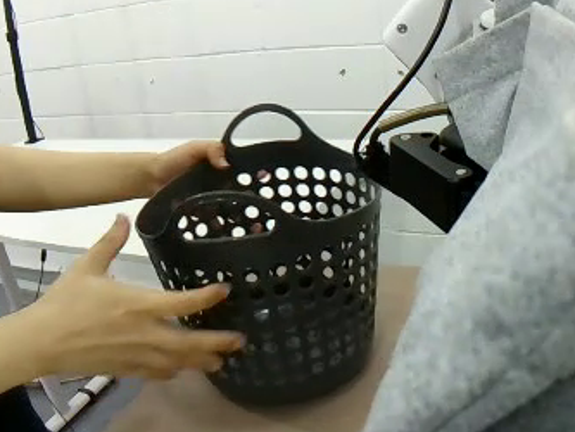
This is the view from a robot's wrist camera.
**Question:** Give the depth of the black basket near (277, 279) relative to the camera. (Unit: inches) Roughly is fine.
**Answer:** 20

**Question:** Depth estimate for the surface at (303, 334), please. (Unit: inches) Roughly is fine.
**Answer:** 22

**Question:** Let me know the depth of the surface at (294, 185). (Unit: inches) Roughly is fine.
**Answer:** 29

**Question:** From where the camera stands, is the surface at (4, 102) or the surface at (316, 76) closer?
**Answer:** surface at (316, 76)

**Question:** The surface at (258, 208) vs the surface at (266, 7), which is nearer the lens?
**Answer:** surface at (258, 208)

